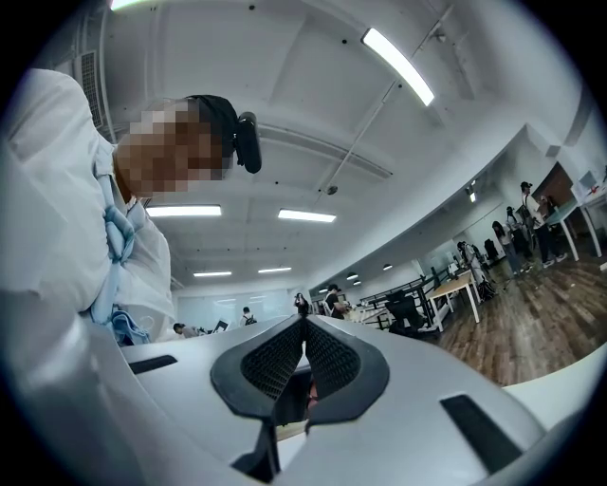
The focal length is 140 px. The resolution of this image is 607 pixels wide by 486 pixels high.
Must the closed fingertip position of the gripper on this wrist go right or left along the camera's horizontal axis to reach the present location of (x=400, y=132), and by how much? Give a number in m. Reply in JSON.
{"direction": "right", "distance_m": 1.692}

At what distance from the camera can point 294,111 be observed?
4.905 feet

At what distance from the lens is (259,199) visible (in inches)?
113.63

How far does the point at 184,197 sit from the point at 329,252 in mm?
4259

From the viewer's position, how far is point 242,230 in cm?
365.9

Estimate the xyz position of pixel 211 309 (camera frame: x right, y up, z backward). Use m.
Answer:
(-3.148, -2.296, -4.111)

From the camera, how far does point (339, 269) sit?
4.332m

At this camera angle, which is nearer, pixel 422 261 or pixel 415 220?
pixel 415 220

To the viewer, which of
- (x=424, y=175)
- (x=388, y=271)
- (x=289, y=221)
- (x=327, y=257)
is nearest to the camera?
(x=424, y=175)

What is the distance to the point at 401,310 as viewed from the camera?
6.156 ft

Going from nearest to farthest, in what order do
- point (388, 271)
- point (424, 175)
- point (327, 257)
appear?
point (424, 175), point (327, 257), point (388, 271)

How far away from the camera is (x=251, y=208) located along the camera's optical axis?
3.039 m

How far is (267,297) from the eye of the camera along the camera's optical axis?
506.6 centimetres

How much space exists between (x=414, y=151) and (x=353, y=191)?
161.4 cm

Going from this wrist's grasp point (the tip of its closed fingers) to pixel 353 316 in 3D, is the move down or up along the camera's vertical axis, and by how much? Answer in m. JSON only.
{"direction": "down", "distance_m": 1.497}

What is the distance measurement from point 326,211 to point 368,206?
1087 millimetres

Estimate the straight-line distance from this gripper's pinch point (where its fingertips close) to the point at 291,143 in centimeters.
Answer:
238.5

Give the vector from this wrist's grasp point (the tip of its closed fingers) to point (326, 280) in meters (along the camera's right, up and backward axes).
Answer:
(0.811, -1.309, -4.896)

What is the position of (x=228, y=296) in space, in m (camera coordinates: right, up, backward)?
(-2.703, -1.916, -4.542)

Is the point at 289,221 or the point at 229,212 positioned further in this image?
the point at 289,221

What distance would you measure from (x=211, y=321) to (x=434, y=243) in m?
9.154

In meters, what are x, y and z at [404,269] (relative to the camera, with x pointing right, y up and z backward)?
(4.950, -1.310, -6.162)

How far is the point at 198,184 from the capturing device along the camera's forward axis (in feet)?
6.920

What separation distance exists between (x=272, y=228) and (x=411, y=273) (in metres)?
6.659

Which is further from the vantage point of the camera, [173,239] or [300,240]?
[300,240]

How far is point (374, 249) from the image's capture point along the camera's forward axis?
3197mm

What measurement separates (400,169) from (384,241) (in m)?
1.611
